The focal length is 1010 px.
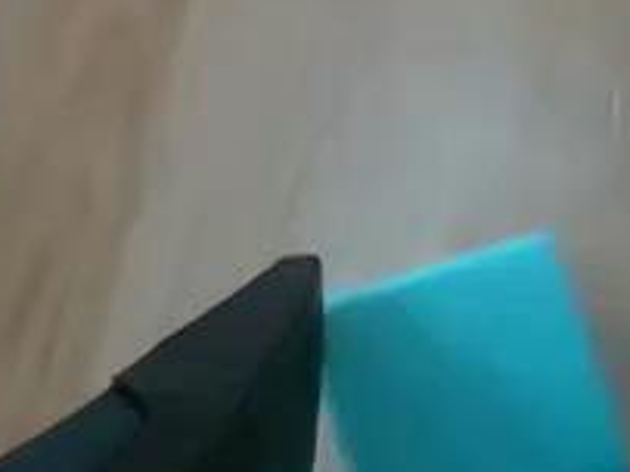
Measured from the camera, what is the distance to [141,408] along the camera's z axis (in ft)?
0.241

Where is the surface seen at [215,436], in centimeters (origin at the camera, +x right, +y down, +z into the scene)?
(-0.6, 1.3, 6.9)

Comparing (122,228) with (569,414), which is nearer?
(569,414)

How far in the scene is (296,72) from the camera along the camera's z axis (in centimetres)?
14.9

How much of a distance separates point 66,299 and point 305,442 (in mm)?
58

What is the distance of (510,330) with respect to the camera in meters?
0.113

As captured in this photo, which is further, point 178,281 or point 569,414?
point 178,281

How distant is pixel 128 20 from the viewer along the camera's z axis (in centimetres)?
15.0

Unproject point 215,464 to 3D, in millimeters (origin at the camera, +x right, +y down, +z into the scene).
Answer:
(-6, 14, 67)

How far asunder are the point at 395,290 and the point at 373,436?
1.6 cm

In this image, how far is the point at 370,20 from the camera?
15.0cm

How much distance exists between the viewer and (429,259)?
0.144 meters

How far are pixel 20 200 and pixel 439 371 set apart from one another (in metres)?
0.068

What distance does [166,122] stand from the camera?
5.81 inches

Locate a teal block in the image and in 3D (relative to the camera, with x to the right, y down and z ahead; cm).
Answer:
(476,402), at (1.8, 1.8, 11.1)

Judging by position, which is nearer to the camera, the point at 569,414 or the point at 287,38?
the point at 569,414

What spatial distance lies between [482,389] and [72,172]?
0.225 feet

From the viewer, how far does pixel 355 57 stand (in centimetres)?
14.9
